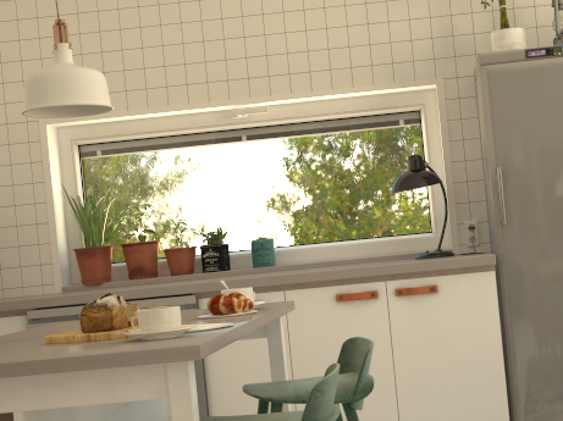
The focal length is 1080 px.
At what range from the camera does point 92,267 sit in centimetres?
513

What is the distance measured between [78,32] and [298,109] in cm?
108

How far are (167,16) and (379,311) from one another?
1.77 m

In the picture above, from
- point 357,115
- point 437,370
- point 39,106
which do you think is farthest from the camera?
point 357,115

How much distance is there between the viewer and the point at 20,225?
5.21 metres

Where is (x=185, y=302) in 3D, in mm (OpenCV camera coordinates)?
(-393, 377, 4498)

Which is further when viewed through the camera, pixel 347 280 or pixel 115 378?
pixel 347 280

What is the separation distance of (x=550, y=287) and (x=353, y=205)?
1.16m

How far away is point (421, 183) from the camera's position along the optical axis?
4.67m

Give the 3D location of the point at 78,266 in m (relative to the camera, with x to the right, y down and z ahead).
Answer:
(-0.94, 0.26, 5.18)

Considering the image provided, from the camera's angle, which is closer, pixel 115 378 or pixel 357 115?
pixel 115 378

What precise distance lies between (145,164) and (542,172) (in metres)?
1.97

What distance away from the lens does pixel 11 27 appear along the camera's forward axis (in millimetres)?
5241

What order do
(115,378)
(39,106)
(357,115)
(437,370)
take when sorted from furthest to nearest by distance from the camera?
(357,115)
(437,370)
(39,106)
(115,378)

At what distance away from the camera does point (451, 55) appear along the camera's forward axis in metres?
4.95

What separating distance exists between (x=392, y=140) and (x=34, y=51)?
5.67 ft

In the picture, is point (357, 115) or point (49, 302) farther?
point (357, 115)

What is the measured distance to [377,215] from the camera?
5.16 metres

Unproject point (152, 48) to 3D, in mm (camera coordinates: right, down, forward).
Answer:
(-597, -755, 5145)

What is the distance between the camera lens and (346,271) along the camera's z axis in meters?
4.41

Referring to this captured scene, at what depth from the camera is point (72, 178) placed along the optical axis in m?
5.33

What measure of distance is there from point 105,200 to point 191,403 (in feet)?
10.7

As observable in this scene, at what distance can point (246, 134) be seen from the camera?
5.25 m
